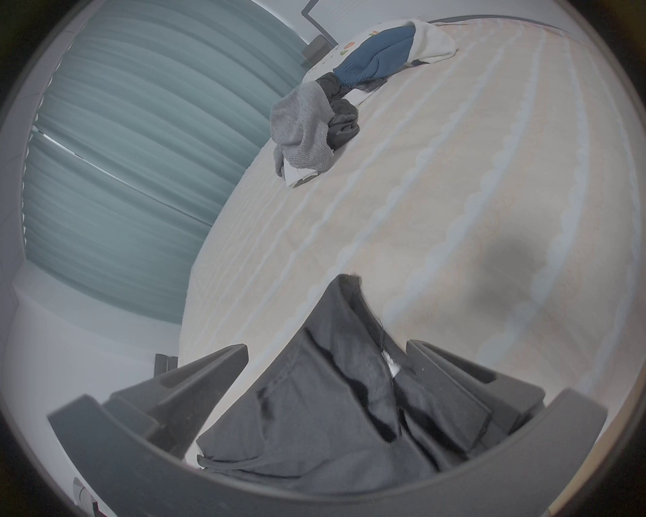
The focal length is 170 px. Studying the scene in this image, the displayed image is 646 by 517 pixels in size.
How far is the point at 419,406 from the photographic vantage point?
0.297ft

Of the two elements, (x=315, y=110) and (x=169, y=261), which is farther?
(x=169, y=261)

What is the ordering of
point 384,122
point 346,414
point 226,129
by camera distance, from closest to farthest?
point 346,414 < point 384,122 < point 226,129

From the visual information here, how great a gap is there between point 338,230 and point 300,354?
15.3cm

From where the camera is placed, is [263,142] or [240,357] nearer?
[240,357]

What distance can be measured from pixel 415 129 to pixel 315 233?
0.200 metres

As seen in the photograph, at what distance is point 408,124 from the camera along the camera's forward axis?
19.2 cm

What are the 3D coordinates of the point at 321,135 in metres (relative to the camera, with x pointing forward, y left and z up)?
(0.241, 0.003, 0.195)

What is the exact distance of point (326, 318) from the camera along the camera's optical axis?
0.553 feet

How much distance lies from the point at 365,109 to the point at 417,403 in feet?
1.492

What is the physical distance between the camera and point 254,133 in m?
1.110

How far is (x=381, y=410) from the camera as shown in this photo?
10.6cm

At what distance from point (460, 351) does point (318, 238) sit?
0.649ft

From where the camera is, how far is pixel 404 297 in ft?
0.442

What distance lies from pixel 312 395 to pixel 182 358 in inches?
35.94

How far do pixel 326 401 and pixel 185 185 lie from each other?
1641mm

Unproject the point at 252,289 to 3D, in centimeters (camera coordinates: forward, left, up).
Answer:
(31.5, 13.3, -5.8)

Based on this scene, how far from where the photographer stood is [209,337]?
420 mm

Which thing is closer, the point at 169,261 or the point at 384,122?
the point at 384,122

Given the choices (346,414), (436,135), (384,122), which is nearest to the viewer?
(346,414)

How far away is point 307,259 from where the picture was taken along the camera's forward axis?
0.235m

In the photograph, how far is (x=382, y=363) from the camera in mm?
122

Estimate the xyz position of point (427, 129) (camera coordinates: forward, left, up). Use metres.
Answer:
(0.168, -0.132, 0.164)
